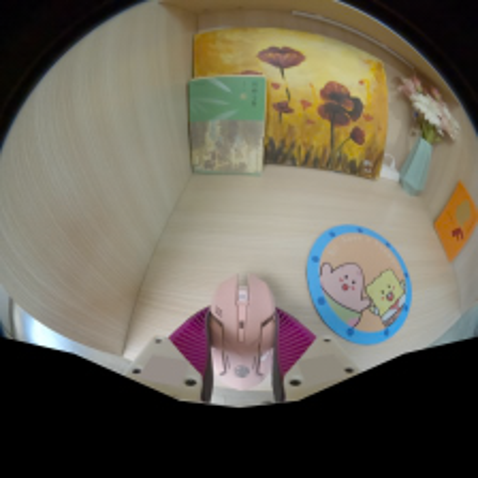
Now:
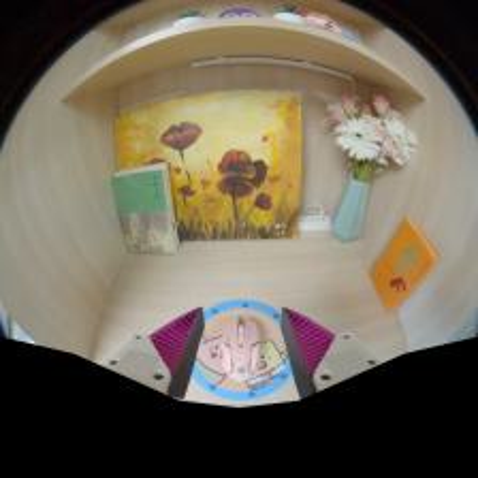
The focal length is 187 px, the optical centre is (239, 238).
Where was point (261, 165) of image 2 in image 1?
[358, 102]
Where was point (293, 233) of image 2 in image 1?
[376, 174]
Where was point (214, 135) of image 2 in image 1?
[317, 65]
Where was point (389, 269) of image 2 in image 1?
[451, 221]
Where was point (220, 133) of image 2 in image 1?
[323, 65]
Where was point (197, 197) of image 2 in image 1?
[294, 116]
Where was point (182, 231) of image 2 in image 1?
[269, 151]
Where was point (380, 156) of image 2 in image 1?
[440, 128]
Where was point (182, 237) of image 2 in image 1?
[267, 159]
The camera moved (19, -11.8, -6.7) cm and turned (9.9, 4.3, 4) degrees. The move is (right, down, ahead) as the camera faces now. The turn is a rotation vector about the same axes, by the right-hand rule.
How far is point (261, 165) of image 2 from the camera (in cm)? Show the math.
Same point in image 1: (358, 102)
Lens distortion: too large to triangulate
Depth ≈ 42.1 cm
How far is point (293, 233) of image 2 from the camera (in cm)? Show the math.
Same point in image 1: (376, 174)
Lens distortion: too large to triangulate
Depth ≈ 51.3 cm
